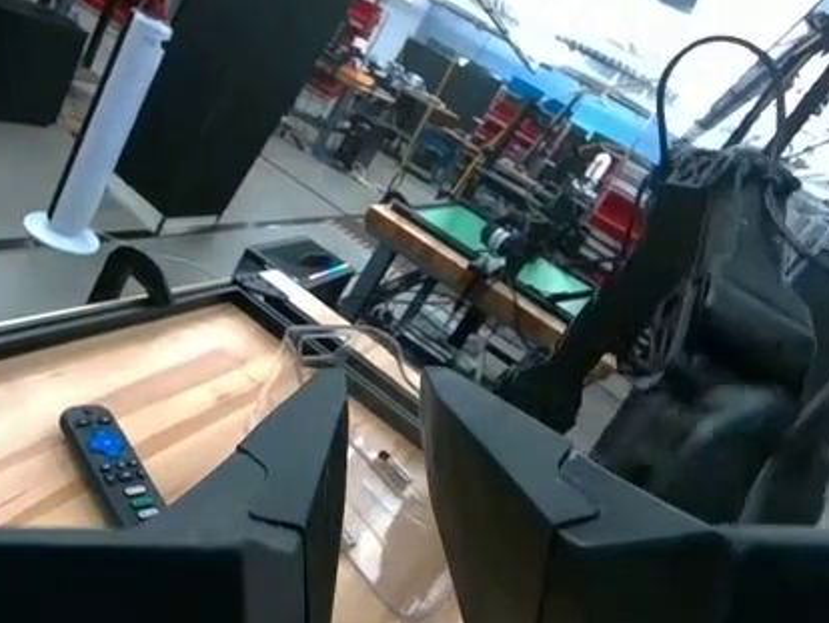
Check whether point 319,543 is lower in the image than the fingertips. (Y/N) Y
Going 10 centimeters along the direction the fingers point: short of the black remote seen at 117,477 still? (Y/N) Y
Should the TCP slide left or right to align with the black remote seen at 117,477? left
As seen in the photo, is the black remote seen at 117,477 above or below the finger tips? below
